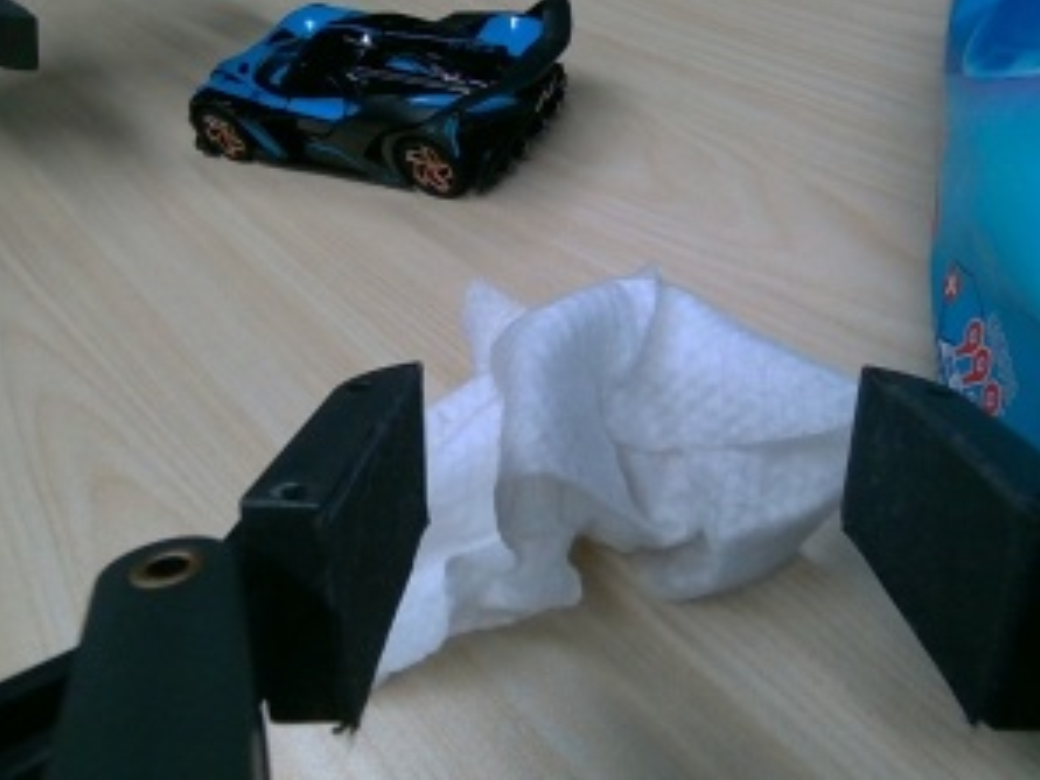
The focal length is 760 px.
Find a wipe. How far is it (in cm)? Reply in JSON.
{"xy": [642, 431], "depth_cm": 12.1}
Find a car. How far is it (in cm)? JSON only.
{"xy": [397, 99], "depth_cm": 23.0}
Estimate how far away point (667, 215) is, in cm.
21.6
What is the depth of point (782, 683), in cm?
13.3
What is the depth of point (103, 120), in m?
0.314
